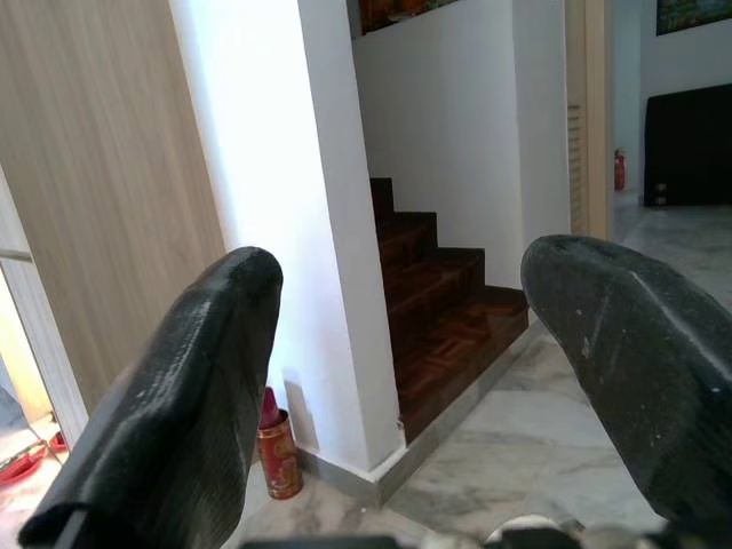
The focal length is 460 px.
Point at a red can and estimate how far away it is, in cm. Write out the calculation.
Pixel: (278, 452)
Edge pixels: (260, 459), (296, 451)
Apparent size = √((296 - 260)² + (459 - 451)²) = 37 px
Actual size ≈ 9.8 cm
Distance from the camera = focal length × actual size / apparent size = 460 × 9.8 / 37 = 121.8 cm
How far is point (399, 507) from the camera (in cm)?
120.0
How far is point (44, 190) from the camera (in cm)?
100.0
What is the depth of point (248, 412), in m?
0.08
